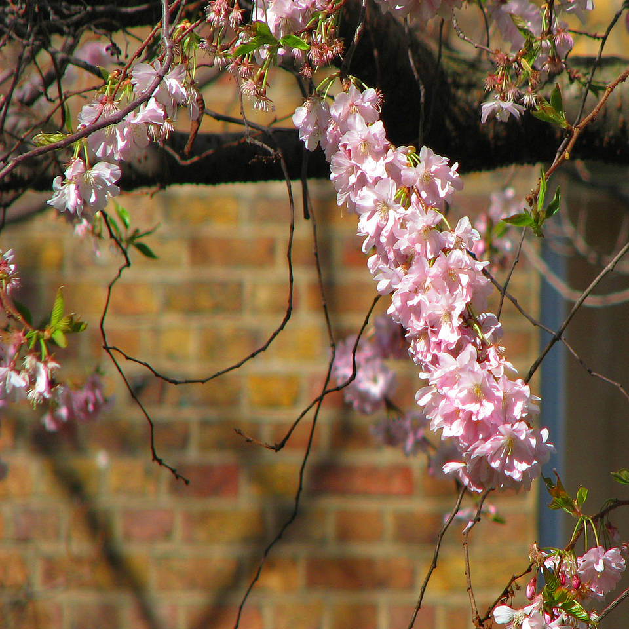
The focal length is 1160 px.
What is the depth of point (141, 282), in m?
2.08
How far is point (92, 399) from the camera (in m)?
1.79
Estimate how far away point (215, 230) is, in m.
2.09
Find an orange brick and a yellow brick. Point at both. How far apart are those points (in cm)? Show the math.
Orange brick: at (360, 572), depth ≈ 200.1 cm
Yellow brick: at (204, 297), depth ≈ 207.3 cm
Gap across the image ≈ 55.7 cm
Depth gap = 207.3 - 200.1 = 7.2 cm
Straight-line distance = sqrt(gap across the image^2 + depth gap^2) = sqrt(55.7^2 + 7.2^2) = 56.2 cm
